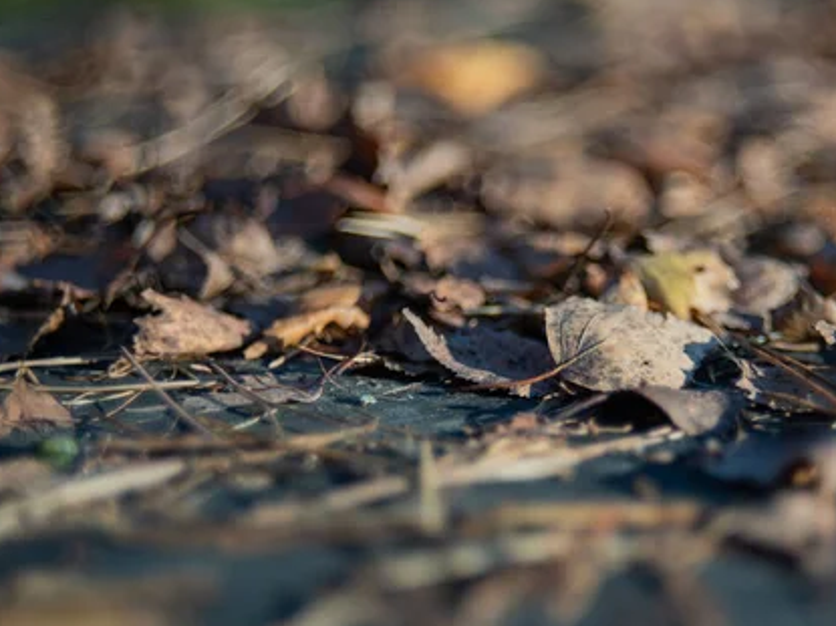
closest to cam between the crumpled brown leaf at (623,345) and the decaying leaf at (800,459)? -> decaying leaf
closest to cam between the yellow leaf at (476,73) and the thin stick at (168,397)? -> thin stick
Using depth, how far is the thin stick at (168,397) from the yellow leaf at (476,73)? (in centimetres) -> 36.9
